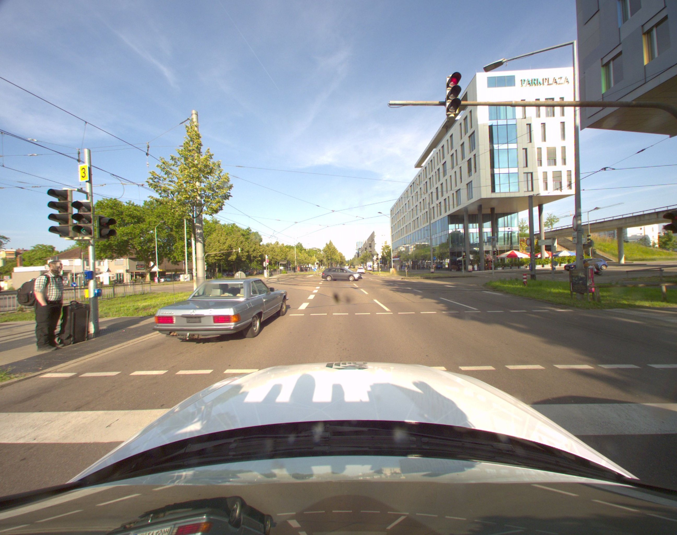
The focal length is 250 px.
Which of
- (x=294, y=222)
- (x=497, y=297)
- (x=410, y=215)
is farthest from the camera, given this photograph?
(x=410, y=215)

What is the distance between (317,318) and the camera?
7.40m

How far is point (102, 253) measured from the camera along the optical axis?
137 ft

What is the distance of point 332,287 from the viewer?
60.8 feet

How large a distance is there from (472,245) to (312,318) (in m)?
48.6

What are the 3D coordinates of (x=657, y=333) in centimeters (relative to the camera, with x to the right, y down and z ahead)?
(664, 140, 535)

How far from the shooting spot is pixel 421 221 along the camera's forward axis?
6506 centimetres

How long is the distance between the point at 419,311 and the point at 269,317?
4.66 meters

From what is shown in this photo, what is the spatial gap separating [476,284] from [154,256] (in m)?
55.8

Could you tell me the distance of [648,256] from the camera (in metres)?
42.1

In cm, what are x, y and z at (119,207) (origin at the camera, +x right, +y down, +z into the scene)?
(-3640, -936, 4127)

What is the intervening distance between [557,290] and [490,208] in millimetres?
37145

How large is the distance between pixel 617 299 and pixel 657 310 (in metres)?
2.09

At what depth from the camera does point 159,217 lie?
4736cm

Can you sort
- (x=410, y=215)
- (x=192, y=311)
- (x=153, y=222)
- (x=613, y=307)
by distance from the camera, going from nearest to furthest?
(x=192, y=311) → (x=613, y=307) → (x=153, y=222) → (x=410, y=215)

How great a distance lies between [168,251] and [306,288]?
1678 inches

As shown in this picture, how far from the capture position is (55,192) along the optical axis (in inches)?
224

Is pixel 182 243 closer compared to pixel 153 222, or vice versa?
pixel 153 222

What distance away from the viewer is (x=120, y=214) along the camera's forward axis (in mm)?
42044

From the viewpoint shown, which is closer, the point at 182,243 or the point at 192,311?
the point at 192,311

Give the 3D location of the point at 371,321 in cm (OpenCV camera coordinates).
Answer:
(78, 148, 690)

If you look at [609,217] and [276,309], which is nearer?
[276,309]

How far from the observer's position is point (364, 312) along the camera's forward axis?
8.35 meters
